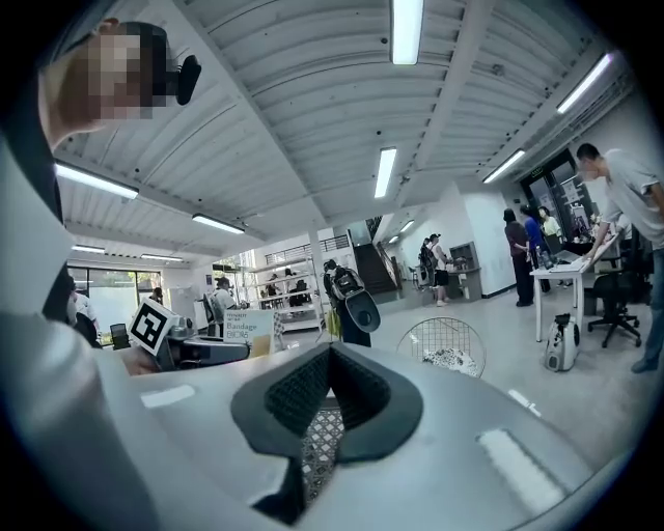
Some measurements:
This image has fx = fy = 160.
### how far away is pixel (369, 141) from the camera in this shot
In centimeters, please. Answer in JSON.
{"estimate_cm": 182.2}

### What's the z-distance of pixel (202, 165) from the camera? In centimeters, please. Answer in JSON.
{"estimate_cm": 149.4}

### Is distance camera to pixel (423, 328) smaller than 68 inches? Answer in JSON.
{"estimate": false}

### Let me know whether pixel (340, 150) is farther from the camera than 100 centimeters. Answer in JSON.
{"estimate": true}

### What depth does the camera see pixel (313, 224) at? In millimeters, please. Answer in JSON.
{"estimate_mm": 4222}

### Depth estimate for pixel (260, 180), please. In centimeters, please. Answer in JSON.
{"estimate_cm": 220.4}

